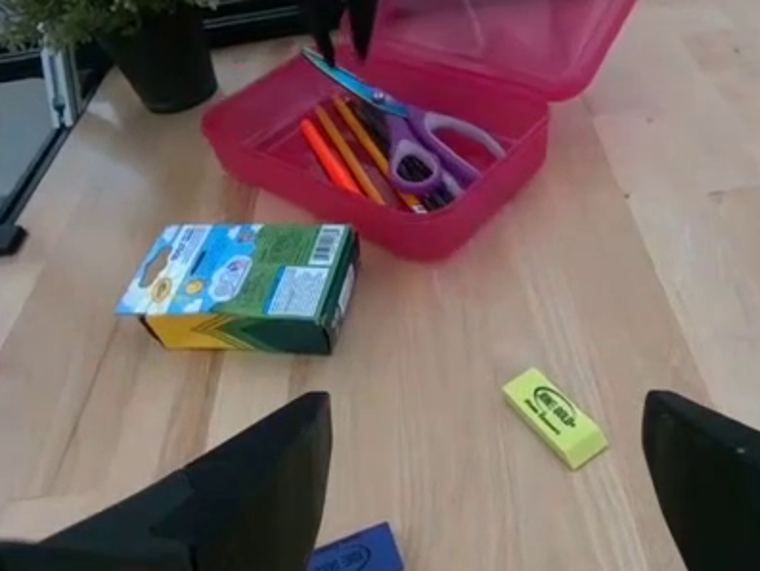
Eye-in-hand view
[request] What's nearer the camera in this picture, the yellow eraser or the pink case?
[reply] Going with the yellow eraser.
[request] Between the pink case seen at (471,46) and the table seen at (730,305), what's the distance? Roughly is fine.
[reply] About 26 cm apart.
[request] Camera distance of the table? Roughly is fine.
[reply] Somewhere near 31 cm.
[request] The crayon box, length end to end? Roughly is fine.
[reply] That's around 12 cm.
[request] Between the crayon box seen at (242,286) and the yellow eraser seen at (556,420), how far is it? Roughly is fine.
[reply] Close to 17 cm.
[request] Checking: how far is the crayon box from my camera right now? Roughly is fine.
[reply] 32 cm.
